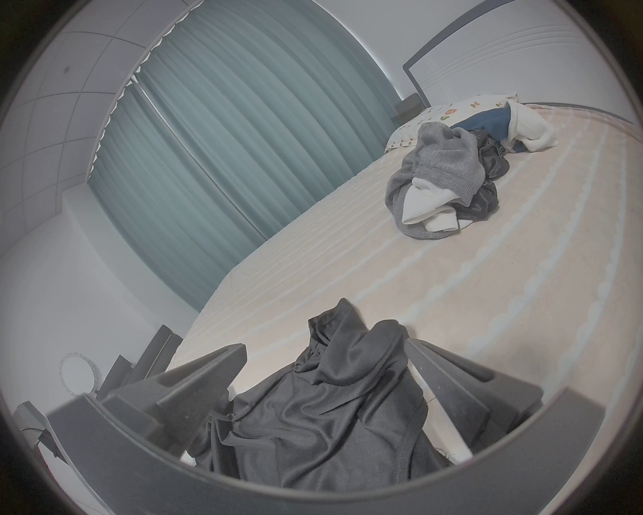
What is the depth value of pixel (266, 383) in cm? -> 21.9 cm
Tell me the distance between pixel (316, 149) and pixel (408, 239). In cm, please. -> 128.7 cm
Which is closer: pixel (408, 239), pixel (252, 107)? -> pixel (408, 239)
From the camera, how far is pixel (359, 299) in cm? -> 26.3 cm
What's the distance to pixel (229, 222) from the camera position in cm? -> 153.5 cm
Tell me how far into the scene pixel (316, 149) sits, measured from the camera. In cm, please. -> 125.3 cm
